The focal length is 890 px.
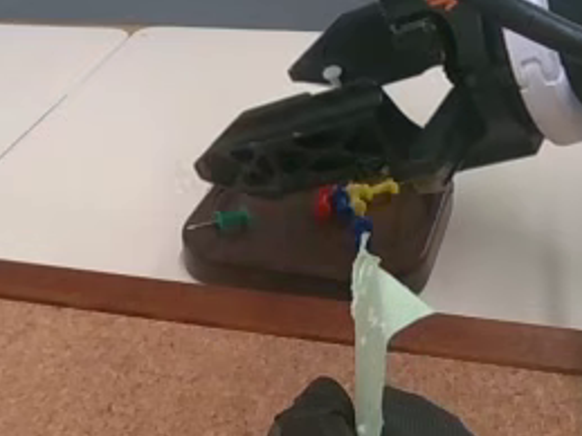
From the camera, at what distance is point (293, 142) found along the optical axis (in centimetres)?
28.1

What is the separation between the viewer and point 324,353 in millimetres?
254

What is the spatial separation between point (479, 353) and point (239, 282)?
0.286ft

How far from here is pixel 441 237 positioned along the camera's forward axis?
12.29 inches

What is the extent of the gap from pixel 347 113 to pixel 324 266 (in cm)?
5.4

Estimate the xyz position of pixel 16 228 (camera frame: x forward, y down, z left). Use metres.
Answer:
(0.345, 0.005, 0.106)

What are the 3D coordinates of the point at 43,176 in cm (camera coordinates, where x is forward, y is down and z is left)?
(38.6, -1.7, 10.7)

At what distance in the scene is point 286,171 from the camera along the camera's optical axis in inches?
11.56

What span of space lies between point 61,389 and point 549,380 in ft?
0.447

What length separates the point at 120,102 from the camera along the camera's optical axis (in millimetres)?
454

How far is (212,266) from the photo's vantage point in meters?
0.305

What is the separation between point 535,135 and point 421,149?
3.3cm

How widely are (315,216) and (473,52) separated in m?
0.094

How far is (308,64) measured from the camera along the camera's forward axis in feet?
1.112

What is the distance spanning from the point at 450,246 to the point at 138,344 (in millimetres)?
115

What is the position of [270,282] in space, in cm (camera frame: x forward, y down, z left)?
(29.4, 2.2, 0.7)

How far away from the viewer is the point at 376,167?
0.281 metres

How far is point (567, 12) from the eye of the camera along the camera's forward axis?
0.730 ft
